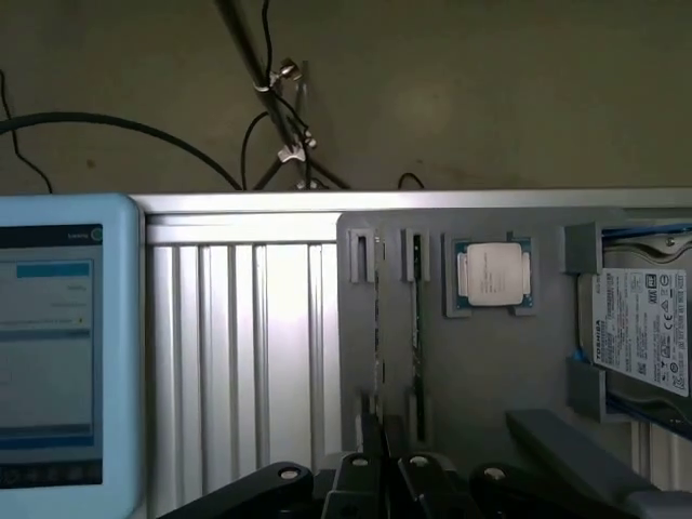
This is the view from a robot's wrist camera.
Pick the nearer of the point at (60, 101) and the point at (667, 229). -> the point at (667, 229)
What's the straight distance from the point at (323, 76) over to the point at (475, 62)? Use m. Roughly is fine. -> 0.43 m
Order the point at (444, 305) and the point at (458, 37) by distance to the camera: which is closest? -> the point at (444, 305)
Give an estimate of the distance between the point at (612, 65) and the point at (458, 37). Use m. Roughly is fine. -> 0.45 m
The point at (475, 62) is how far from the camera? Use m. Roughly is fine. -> 1.19 m
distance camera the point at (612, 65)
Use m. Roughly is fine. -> 1.20 m
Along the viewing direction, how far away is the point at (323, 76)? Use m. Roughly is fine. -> 1.18 m
